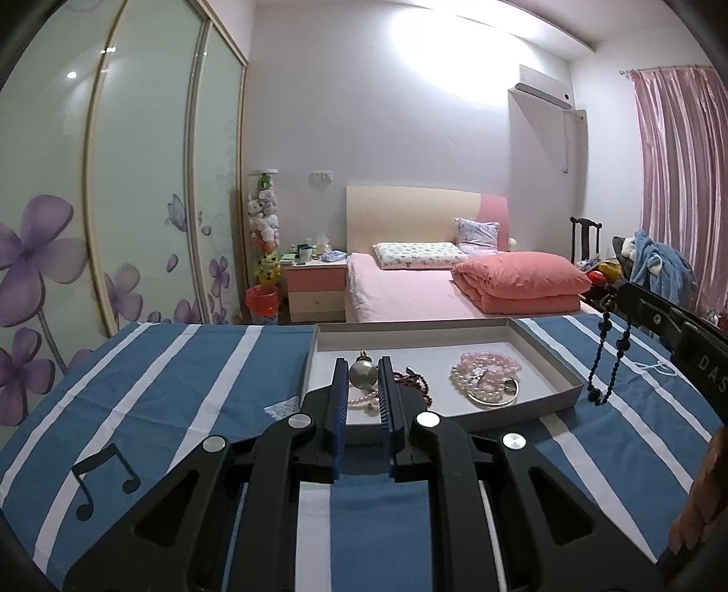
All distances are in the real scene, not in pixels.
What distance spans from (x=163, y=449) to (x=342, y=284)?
1.87 m

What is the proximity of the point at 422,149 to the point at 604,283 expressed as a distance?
1943mm

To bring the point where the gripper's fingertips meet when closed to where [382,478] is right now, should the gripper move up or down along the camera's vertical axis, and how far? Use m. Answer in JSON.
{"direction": "down", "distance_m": 0.122}

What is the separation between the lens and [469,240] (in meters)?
2.21

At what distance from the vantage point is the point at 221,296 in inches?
68.87

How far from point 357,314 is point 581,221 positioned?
231.3 centimetres

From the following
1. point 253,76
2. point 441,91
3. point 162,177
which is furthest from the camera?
point 441,91

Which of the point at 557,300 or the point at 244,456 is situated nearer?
the point at 244,456

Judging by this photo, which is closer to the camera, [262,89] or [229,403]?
[229,403]

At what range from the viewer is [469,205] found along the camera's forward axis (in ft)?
7.34

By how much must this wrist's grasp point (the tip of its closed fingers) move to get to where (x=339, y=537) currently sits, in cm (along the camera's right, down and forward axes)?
(-1.7, 14.3, 1.9)

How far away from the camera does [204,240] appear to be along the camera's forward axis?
4.846ft

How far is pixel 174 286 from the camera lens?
1.20 meters

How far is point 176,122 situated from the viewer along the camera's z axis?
0.99 m

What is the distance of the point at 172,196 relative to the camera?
1115mm

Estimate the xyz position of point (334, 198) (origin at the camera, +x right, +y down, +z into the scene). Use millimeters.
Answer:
(-237, -794, 2187)

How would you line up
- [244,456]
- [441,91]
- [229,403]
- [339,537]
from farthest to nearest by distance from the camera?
1. [441,91]
2. [229,403]
3. [339,537]
4. [244,456]

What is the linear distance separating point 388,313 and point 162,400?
1.07 meters

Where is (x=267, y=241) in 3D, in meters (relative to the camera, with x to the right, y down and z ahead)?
(-0.737, -0.418, 2.047)

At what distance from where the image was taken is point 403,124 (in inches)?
80.01

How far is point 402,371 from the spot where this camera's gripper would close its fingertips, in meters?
0.24

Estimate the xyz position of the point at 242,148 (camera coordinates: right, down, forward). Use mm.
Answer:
(-1003, -1228, 1952)

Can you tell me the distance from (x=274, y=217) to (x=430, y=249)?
48.04 inches

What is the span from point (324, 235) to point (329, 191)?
0.38m

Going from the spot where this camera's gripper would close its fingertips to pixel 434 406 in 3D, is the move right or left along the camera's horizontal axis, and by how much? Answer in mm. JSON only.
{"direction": "right", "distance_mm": 80}

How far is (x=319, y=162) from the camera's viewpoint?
208.0cm
